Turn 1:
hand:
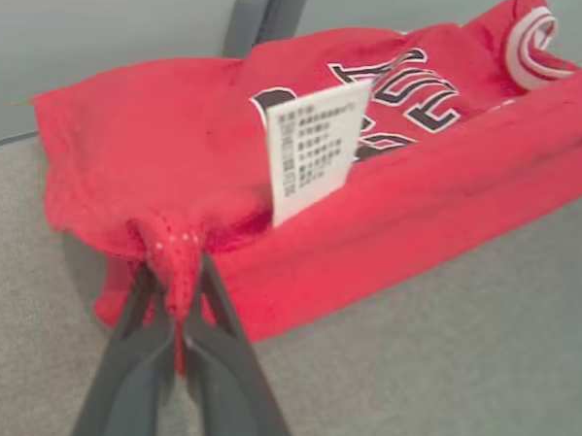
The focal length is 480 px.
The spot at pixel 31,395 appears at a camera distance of 0.188 m.
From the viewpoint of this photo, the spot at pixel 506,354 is 0.271 m away.
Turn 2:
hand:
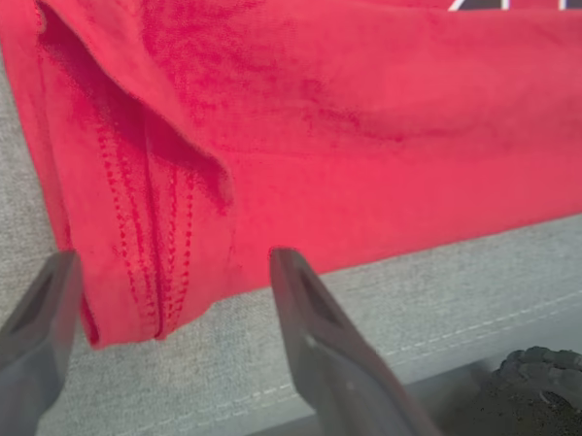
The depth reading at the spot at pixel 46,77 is 0.114 m.
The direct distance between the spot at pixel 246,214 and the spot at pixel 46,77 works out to 0.067 m.
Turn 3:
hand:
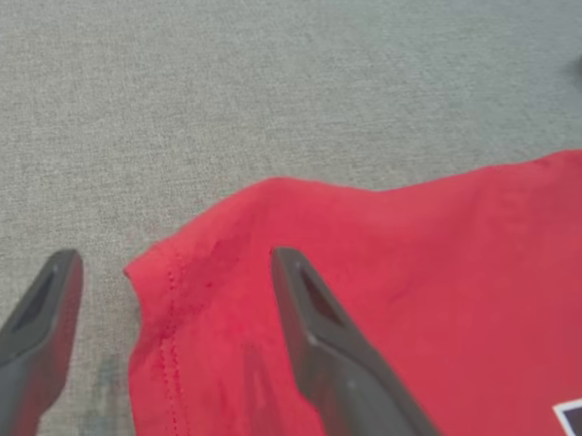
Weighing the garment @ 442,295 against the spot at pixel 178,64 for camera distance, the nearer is the garment @ 442,295.
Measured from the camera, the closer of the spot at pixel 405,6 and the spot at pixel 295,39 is the spot at pixel 295,39.
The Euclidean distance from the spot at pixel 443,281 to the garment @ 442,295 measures 0.006 m.
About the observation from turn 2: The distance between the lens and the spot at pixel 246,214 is 0.143 m.
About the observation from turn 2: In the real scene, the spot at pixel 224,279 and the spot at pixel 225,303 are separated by 0.009 m, point to point.
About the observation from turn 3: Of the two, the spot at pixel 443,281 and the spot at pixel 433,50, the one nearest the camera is the spot at pixel 443,281.
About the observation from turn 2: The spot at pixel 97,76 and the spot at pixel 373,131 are 0.086 m apart.
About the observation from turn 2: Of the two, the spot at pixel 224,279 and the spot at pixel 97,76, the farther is the spot at pixel 224,279.
